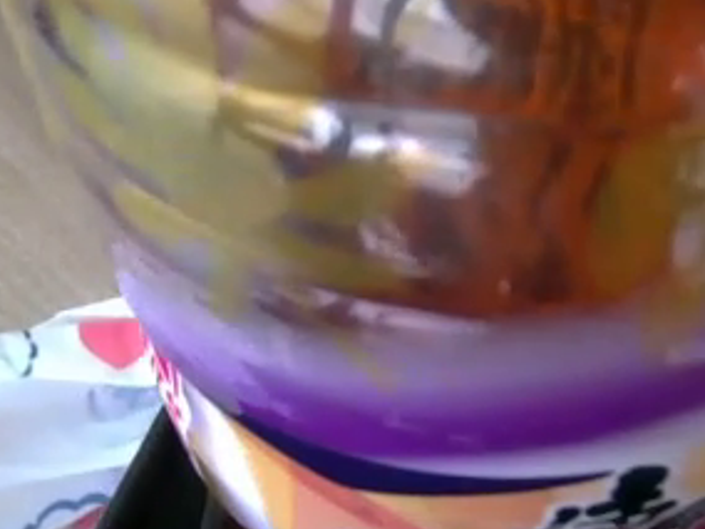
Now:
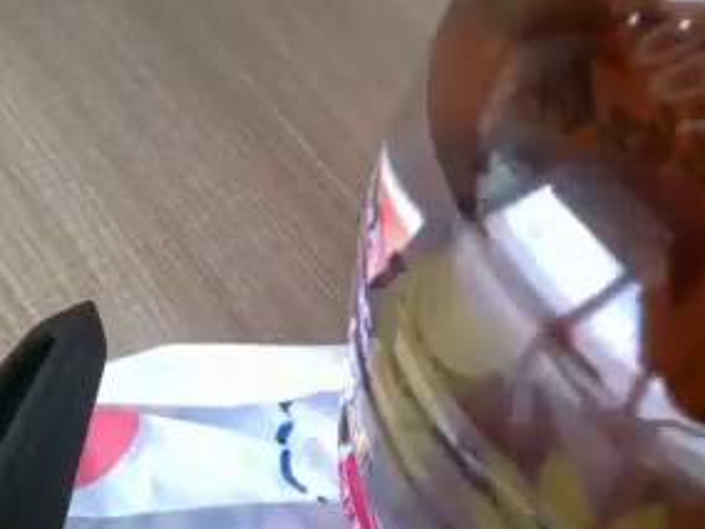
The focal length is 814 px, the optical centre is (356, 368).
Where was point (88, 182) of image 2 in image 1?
out of view
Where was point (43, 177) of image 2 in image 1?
out of view
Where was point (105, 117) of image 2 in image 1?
out of view
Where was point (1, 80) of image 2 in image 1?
out of view
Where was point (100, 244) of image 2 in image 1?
[21, 151]
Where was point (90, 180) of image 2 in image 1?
[0, 105]
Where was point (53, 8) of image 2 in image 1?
out of view
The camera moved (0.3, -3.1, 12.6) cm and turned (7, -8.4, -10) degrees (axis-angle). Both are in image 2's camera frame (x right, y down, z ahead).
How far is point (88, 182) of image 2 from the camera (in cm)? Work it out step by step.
In image 1: out of view, so can't triangulate
Estimated depth ≈ 27.4 cm
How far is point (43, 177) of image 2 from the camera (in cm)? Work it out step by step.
In image 1: out of view, so can't triangulate
Estimated depth ≈ 27.3 cm
